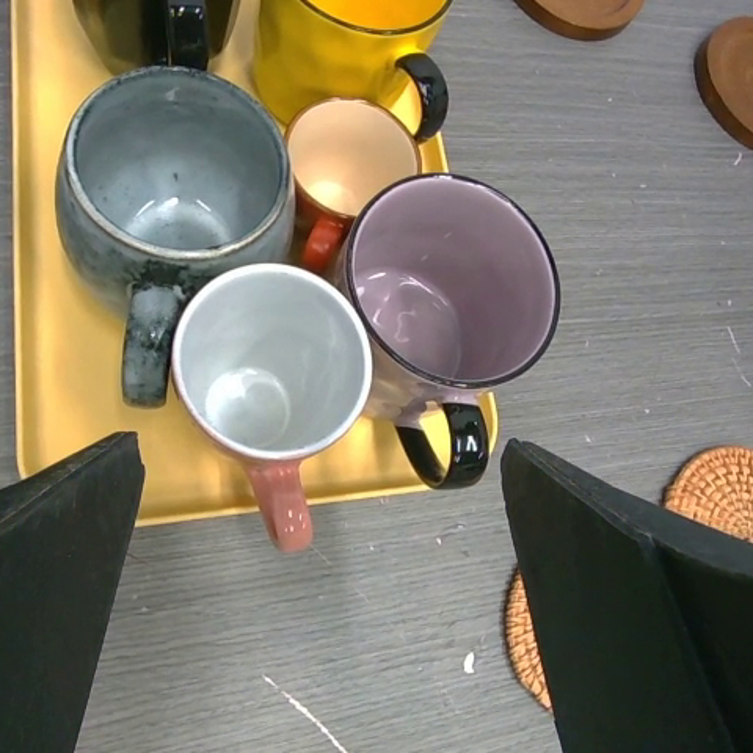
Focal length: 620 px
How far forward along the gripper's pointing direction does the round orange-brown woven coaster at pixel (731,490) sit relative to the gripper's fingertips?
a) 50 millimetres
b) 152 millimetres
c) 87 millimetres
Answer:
c
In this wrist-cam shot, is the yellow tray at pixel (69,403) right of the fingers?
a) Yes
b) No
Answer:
b
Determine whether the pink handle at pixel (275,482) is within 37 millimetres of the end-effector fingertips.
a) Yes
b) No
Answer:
b
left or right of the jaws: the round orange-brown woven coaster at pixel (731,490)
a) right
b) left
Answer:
a
